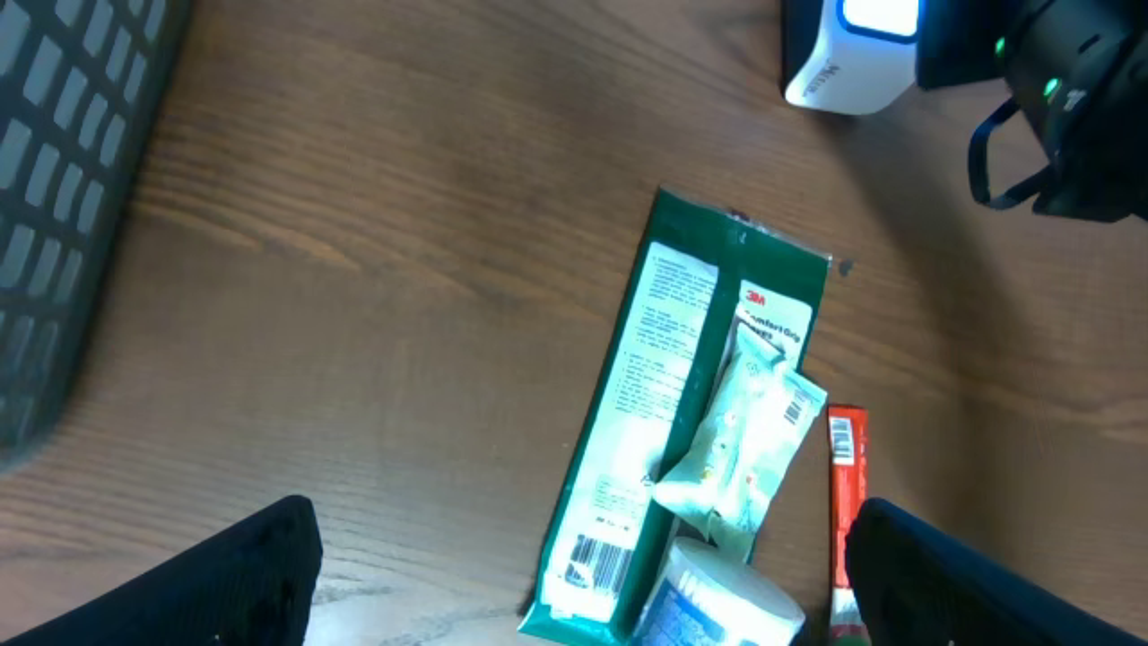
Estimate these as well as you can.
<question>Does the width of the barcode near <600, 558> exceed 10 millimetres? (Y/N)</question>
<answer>Y</answer>
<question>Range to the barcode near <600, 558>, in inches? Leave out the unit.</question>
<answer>14.1</answer>
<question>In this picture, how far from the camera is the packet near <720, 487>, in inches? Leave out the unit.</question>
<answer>13.9</answer>
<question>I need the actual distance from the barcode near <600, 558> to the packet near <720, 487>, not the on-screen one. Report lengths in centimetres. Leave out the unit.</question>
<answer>8.6</answer>
